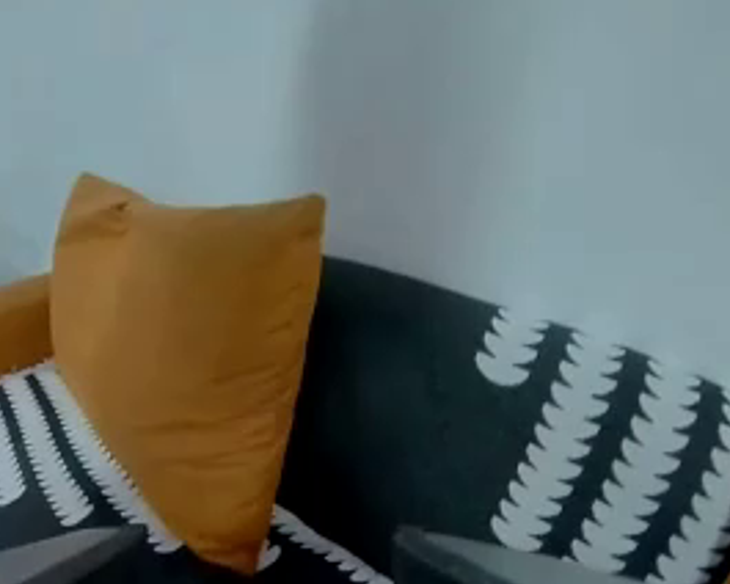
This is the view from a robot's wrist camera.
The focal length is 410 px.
- camera-to-surface at (461, 505) distance (meters): 0.357
- camera-to-surface at (593, 409) distance (meters): 0.330
- camera-to-surface at (20, 398) distance (meters): 0.518
- camera-to-surface at (563, 323) distance (meters): 0.372
- camera-to-surface at (522, 39) distance (meters): 0.351
- camera-to-surface at (64, 139) distance (meters): 0.654
